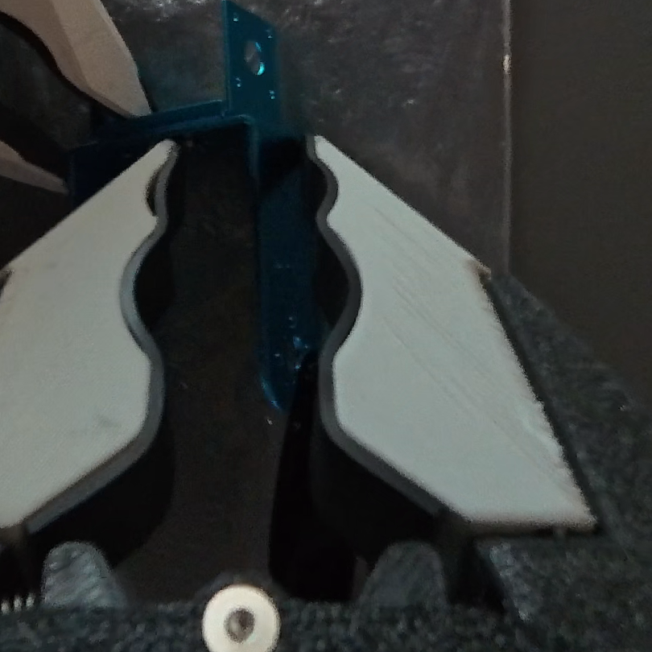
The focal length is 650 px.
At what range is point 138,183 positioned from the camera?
110 mm

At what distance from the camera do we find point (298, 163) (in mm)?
150

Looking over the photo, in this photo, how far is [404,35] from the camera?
5.53 inches

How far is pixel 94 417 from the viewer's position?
7.4 centimetres

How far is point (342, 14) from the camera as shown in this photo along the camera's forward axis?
0.15 metres

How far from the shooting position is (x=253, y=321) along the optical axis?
16.7 cm

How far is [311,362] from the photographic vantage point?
154mm

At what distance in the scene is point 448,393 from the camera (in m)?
0.08
